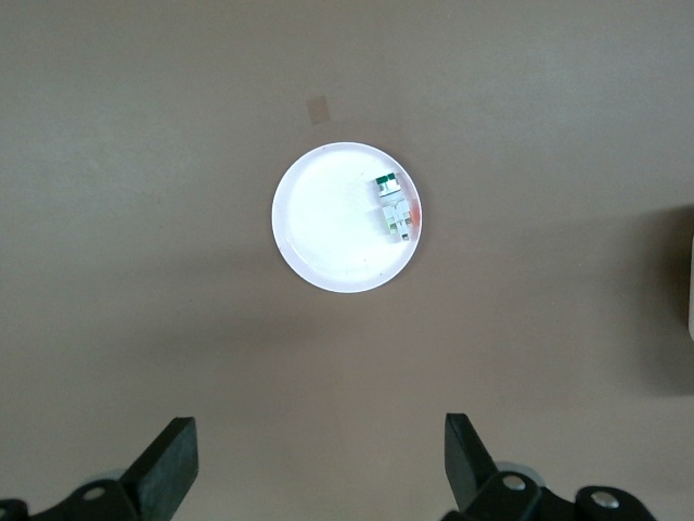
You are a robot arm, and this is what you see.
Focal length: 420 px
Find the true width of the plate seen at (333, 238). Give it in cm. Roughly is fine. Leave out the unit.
18
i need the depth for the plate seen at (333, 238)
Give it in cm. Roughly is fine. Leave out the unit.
54
